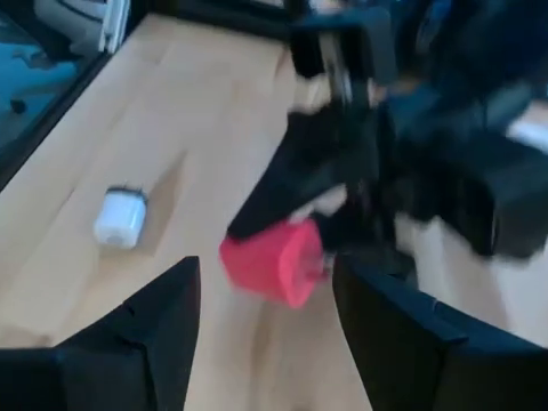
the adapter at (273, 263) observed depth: 16.3 cm
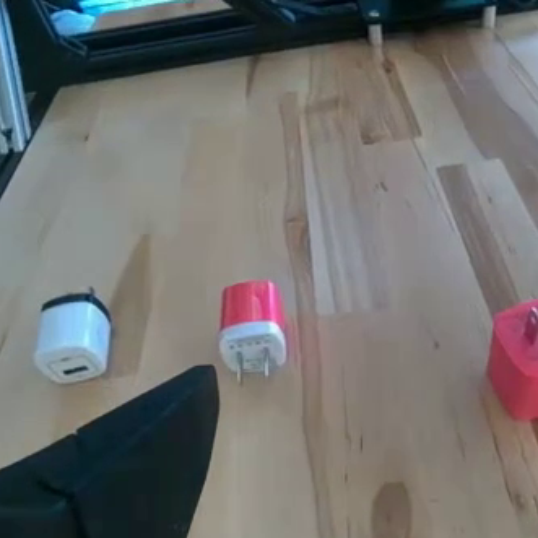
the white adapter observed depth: 25.2 cm
